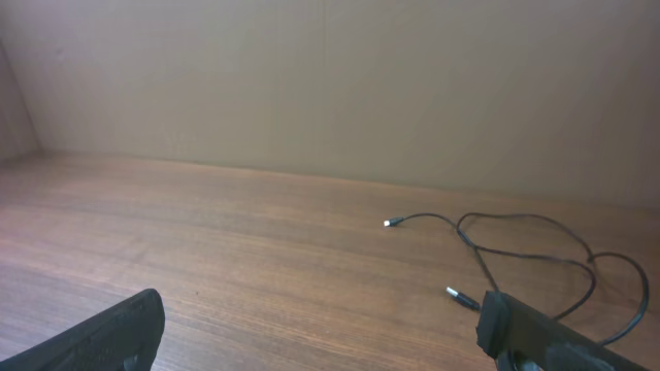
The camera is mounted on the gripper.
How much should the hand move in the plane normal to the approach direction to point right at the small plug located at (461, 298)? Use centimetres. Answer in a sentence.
Shift 14.2 centimetres to the right and 18.6 centimetres down.
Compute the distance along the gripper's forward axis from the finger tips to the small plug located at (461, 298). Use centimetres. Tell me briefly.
20.1 centimetres from the fingertips.
